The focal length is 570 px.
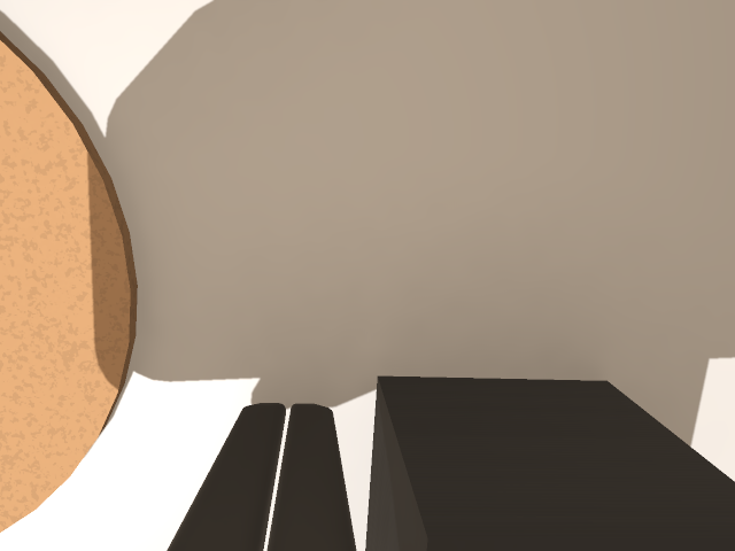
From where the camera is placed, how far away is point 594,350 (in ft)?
0.348

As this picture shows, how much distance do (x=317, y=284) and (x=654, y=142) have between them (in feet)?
0.203

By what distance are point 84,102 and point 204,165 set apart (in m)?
0.020

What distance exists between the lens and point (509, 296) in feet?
0.334

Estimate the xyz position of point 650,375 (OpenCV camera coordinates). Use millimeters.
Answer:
(53, 19, 108)

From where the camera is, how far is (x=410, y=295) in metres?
0.100

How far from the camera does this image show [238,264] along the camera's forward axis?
0.095 m

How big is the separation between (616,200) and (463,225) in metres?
0.027

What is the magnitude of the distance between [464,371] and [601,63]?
0.057m

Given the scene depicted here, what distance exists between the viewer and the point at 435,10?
0.089 meters

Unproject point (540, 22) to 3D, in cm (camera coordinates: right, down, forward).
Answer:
(2.7, -4.0, 9.2)

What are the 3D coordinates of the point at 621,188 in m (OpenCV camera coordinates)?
(0.044, -0.015, 0.099)

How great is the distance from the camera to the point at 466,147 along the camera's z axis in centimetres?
9.5

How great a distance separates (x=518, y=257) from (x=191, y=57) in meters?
0.063

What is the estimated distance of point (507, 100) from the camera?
9.4 cm

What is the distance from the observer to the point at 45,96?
82 millimetres

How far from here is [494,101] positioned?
0.094 m

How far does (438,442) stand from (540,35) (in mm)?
66
